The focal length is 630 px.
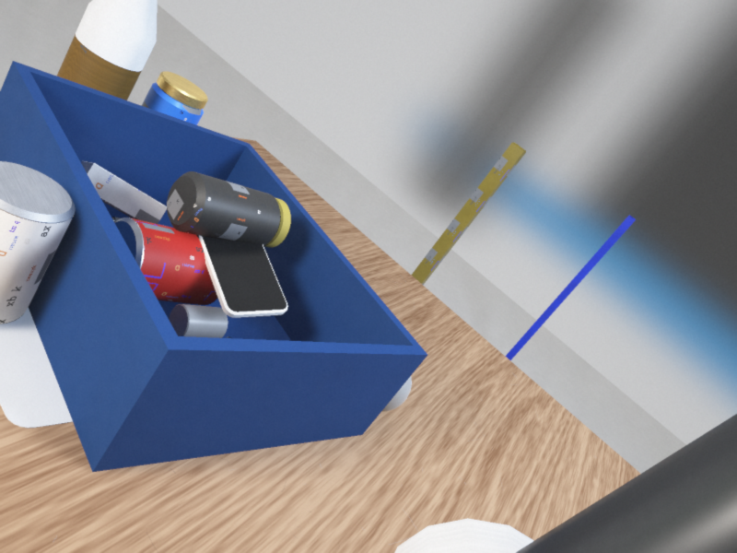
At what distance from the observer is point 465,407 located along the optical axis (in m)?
0.88

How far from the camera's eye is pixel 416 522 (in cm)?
61.2

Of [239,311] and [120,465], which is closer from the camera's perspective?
[120,465]

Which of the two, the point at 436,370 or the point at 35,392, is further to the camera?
the point at 436,370

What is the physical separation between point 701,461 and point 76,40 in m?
0.71

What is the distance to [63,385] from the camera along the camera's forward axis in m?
0.48

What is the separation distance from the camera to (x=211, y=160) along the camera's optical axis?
814 millimetres

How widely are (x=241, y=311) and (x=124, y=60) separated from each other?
0.32 metres

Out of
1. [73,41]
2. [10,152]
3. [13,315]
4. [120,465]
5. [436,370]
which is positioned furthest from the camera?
[436,370]

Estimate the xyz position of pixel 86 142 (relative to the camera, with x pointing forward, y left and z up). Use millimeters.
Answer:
(701, 314, 149)

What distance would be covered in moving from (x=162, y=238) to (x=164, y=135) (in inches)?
8.31

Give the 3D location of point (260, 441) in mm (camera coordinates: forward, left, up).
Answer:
(555, 95, -146)

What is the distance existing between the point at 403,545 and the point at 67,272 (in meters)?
0.34

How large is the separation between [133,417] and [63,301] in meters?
0.13

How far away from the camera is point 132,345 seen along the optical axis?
429 mm

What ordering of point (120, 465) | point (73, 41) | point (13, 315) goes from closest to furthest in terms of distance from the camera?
point (120, 465) < point (13, 315) < point (73, 41)

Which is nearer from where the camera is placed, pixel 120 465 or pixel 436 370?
pixel 120 465

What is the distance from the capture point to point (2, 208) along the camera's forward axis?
1.448 feet

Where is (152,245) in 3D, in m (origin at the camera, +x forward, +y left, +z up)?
(0.580, 0.199, 0.028)

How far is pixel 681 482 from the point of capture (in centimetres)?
25.2

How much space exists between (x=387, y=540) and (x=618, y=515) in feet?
1.13

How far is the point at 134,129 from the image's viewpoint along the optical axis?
2.375 ft

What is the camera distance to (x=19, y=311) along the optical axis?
50.6 centimetres
